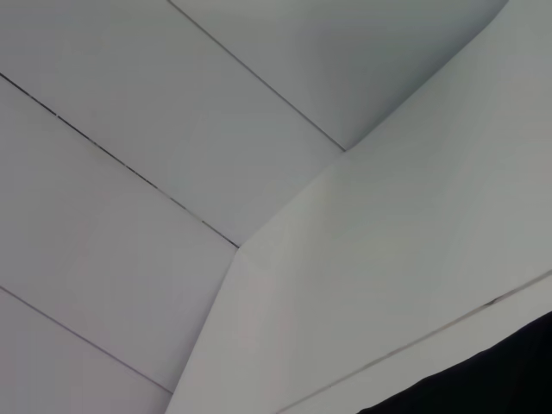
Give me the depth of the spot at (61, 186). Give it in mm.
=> 1070 mm
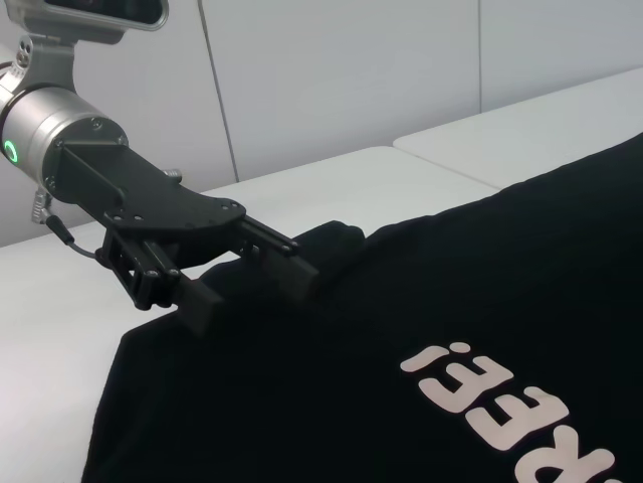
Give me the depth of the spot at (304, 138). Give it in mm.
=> 855 mm
